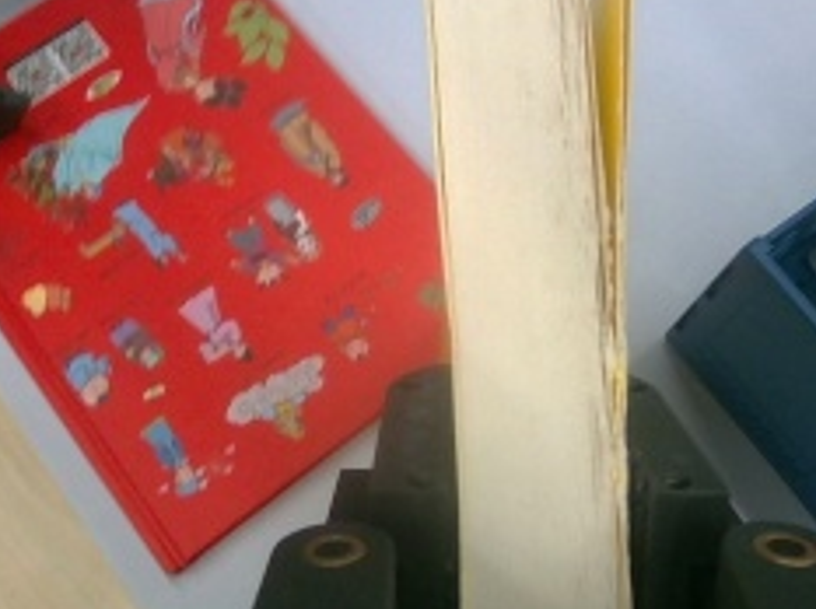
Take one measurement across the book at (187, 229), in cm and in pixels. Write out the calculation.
True span ≈ 17.3 cm
Opposite edges: (16, 347), (366, 108)
Span in the image = √((366 − 16)² + (347 − 108)²) = 424 px
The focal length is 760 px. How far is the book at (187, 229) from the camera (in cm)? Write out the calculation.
Depth = focal length × true span ÷ span in the image = 760 × 17.3 ÷ 424 = 31.0 cm
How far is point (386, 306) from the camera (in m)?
0.302
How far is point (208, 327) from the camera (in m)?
0.301
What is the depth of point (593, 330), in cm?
7.5
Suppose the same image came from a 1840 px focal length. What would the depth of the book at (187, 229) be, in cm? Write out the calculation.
Depth = focal length × true span ÷ span in the image = 1840 × 17.3 ÷ 424 = 75.1 cm
